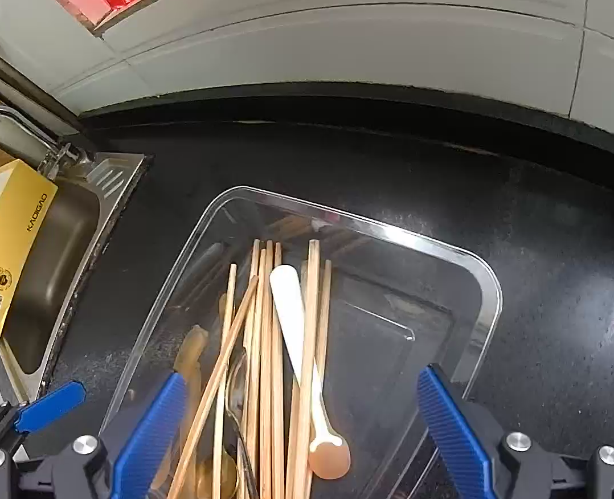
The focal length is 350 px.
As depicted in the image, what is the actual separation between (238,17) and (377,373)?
280mm

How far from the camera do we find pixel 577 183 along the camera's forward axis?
0.20m

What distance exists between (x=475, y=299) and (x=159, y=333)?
0.689 ft

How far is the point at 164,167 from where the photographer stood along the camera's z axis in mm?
386

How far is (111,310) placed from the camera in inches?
12.74

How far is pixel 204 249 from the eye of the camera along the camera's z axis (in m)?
0.25

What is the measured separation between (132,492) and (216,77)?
35.7cm

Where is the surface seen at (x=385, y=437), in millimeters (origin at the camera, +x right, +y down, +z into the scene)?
(47, 111, 182)

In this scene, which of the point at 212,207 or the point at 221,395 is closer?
the point at 221,395

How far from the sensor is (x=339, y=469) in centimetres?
17.7

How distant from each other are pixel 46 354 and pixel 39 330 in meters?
0.07

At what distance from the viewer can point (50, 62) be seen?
0.38 meters

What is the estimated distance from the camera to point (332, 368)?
0.696 feet

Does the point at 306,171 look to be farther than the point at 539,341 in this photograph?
Yes

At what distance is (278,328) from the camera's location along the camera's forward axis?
23.1cm

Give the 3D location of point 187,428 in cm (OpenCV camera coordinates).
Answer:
(-8.9, 13.0, 22.3)

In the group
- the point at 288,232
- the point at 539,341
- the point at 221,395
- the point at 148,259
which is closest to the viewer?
the point at 539,341

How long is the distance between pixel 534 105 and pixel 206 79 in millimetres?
309

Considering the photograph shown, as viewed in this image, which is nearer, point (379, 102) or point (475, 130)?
point (475, 130)

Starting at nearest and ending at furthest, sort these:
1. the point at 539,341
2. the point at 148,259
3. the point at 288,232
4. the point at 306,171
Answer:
1. the point at 539,341
2. the point at 288,232
3. the point at 306,171
4. the point at 148,259

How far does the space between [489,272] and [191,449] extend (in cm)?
20.7

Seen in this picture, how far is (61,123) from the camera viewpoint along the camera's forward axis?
1.866ft

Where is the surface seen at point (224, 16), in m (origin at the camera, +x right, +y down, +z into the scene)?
(-0.065, -0.192, 0.234)
